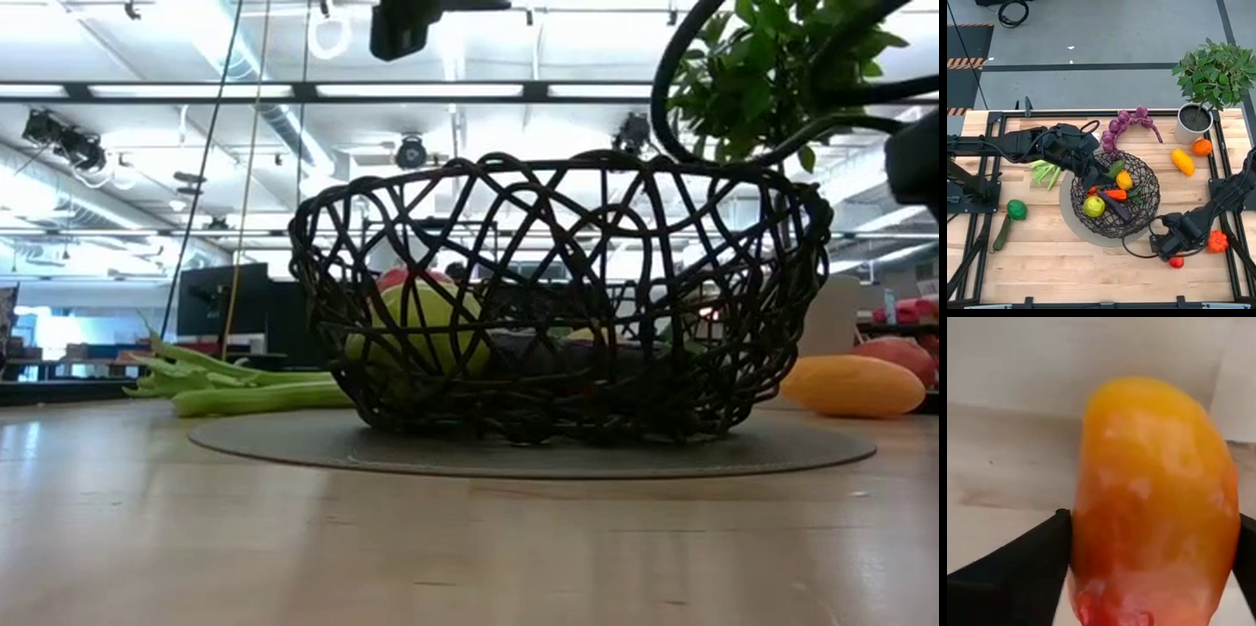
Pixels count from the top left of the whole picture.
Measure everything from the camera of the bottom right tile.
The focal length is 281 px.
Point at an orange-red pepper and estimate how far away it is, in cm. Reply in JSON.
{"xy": [1152, 495], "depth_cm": 8.0}
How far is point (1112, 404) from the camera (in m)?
0.086
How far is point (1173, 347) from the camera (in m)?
0.105
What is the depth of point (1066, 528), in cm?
9.3
